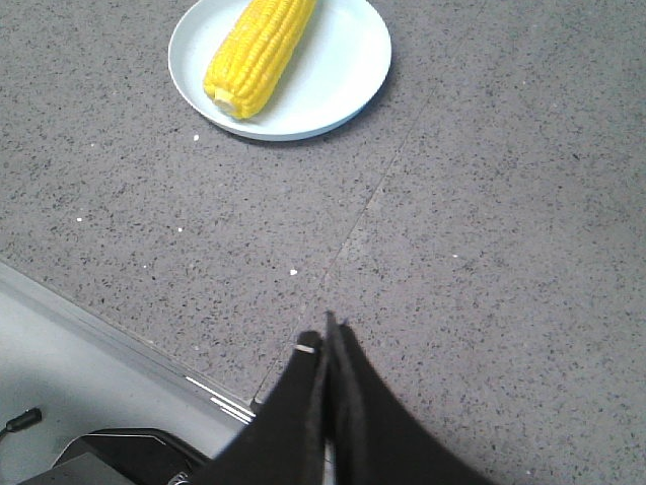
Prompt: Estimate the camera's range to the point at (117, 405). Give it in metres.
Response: 1.020 m

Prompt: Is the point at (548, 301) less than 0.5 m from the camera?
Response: Yes

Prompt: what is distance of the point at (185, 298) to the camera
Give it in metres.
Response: 0.333 m

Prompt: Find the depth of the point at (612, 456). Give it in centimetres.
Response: 29.4 cm

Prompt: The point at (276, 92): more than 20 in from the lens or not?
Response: No

